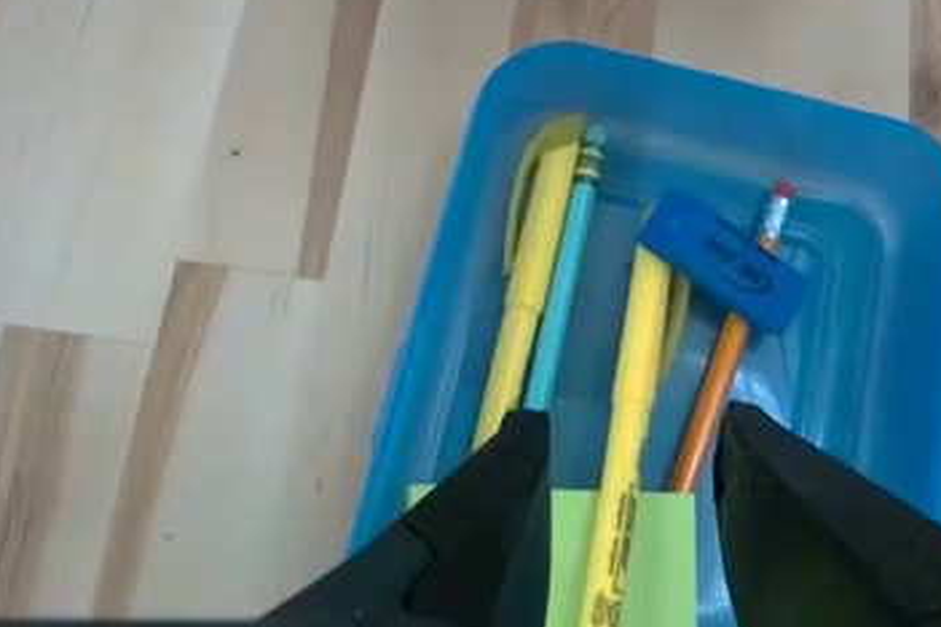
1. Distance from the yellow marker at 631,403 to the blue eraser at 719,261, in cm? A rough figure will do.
~5 cm
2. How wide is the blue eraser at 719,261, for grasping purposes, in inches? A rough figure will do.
~1 in
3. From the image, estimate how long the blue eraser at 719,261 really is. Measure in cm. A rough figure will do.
~5 cm
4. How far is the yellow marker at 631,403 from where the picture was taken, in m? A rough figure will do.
~0.24 m
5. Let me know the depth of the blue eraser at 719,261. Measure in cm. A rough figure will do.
~25 cm
